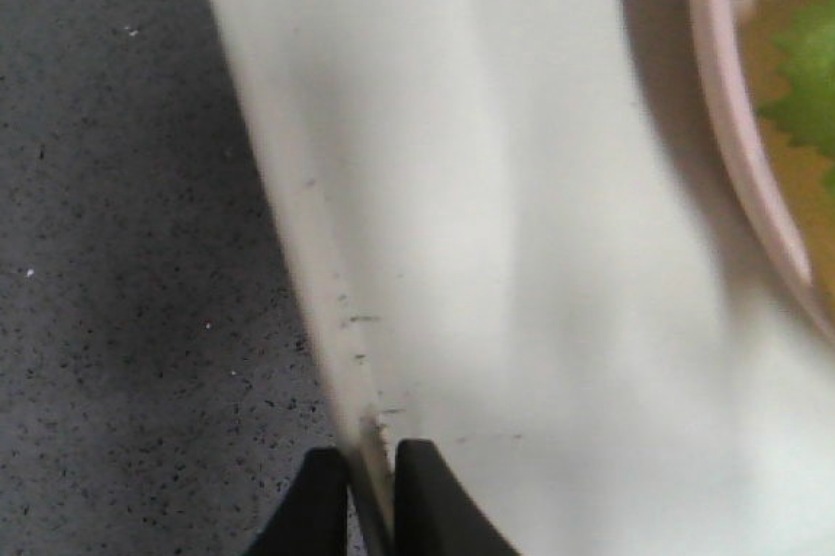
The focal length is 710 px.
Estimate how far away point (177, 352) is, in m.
0.291
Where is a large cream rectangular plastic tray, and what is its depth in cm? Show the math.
Location: (536, 285)
Edges: (328, 386), (762, 256)
Size in pixels = √((762 - 328)² + (386 - 256)²) = 453 px
Real size ≈ 8.2 cm
Depth = focal length × real size / size in pixels = 710 × 8.2 / 453 = 12.9 cm
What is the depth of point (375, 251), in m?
0.134
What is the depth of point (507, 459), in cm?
13.5
